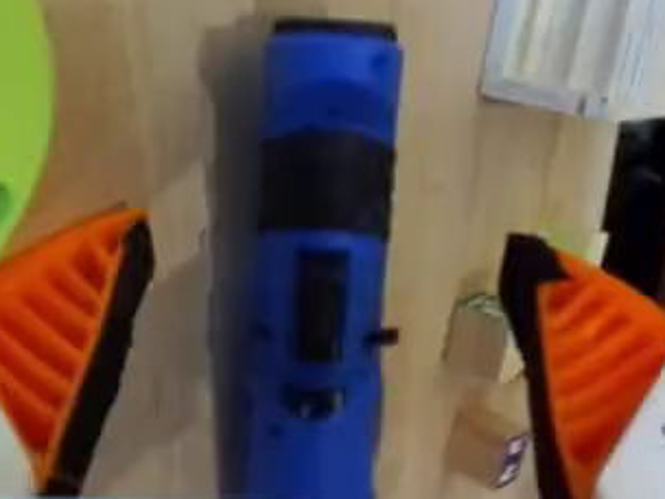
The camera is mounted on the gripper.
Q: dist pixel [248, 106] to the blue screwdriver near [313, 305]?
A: The straight-line distance between pixel [248, 106] and the blue screwdriver near [313, 305] is 2.3 inches.
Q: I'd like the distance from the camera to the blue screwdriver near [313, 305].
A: Seen from the camera, the blue screwdriver near [313, 305] lies at a depth of 8.0 inches.
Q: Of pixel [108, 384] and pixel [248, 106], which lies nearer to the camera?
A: Depth-wise, of pixel [108, 384] and pixel [248, 106], the nearer is pixel [108, 384].
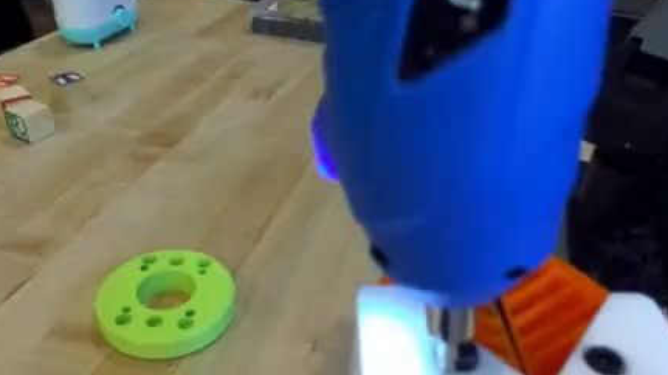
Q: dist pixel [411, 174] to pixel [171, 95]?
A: The straight-line distance between pixel [411, 174] and pixel [171, 95] is 24.6 inches.
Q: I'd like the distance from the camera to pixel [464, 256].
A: Seen from the camera, pixel [464, 256] lies at a depth of 3.6 inches.
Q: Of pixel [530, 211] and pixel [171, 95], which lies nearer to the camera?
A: Depth-wise, of pixel [530, 211] and pixel [171, 95], the nearer is pixel [530, 211].
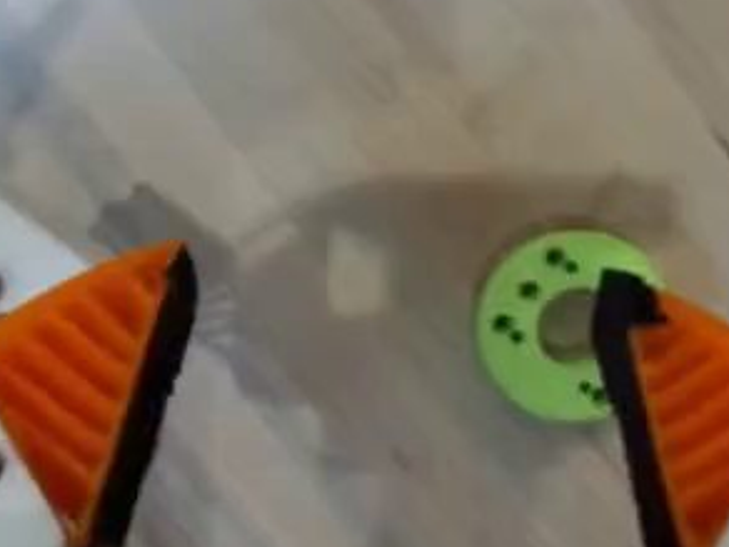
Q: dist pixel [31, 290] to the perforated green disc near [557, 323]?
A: The straight-line distance between pixel [31, 290] and the perforated green disc near [557, 323] is 10.0 inches.
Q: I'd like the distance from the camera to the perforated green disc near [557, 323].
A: Seen from the camera, the perforated green disc near [557, 323] lies at a depth of 17.0 inches.
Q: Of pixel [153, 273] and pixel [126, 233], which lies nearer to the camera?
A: Depth-wise, of pixel [153, 273] and pixel [126, 233], the nearer is pixel [153, 273].
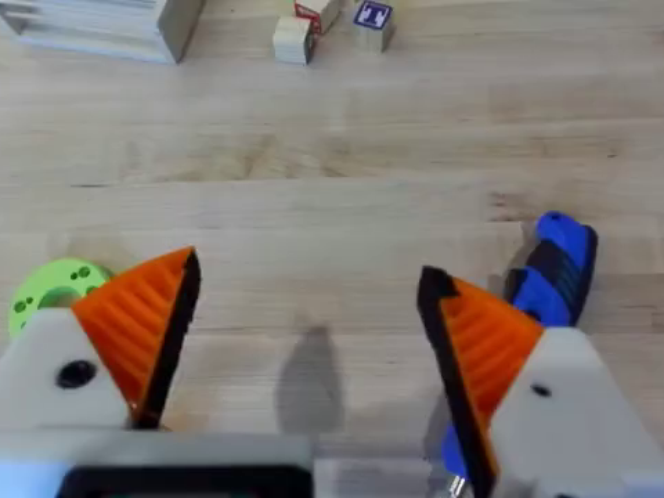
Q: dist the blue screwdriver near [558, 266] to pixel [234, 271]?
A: The straight-line distance between the blue screwdriver near [558, 266] and pixel [234, 271] is 9.7 inches.
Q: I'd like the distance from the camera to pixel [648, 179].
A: Seen from the camera, pixel [648, 179] lies at a depth of 16.8 inches.
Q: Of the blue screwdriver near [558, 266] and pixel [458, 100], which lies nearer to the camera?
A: Depth-wise, of the blue screwdriver near [558, 266] and pixel [458, 100], the nearer is the blue screwdriver near [558, 266].
